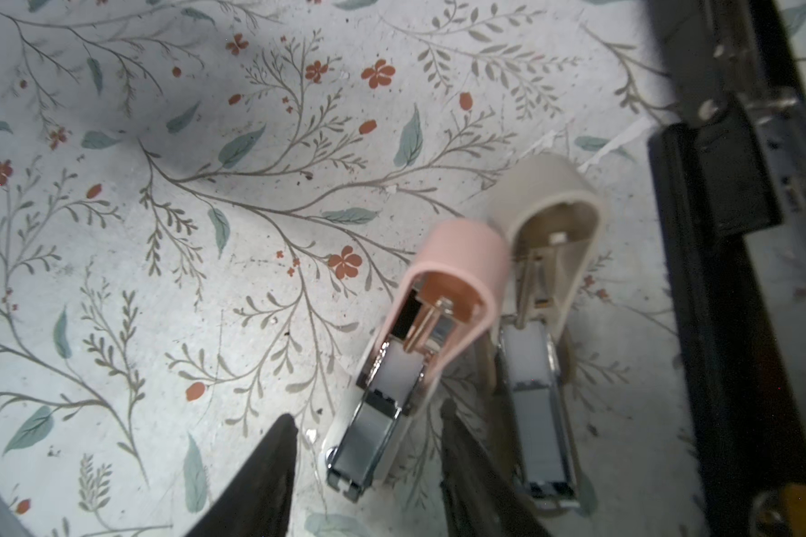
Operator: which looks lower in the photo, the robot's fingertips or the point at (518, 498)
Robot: the point at (518, 498)
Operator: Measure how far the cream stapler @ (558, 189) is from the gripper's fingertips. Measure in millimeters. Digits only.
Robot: 81
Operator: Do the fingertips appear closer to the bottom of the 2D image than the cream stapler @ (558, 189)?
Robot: yes
